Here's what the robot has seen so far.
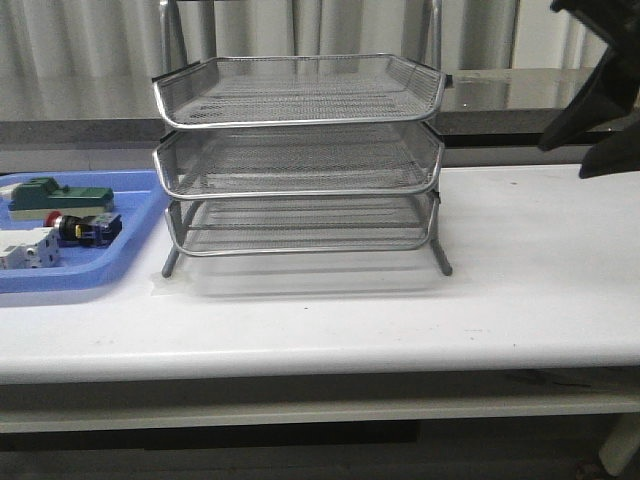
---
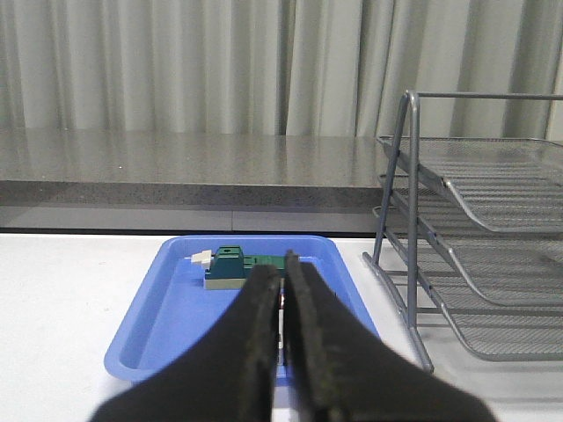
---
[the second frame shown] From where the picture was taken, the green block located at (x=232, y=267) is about 0.567 m away.
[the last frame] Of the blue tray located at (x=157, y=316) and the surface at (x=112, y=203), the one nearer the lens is the blue tray located at (x=157, y=316).
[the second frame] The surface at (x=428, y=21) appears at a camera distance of 1.242 m.
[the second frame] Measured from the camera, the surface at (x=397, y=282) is 0.591 m away.
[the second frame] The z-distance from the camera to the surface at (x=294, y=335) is 0.097 m.
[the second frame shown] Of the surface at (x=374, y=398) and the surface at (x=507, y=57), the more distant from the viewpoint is the surface at (x=507, y=57).
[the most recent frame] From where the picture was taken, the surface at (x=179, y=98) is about 1.243 m away.
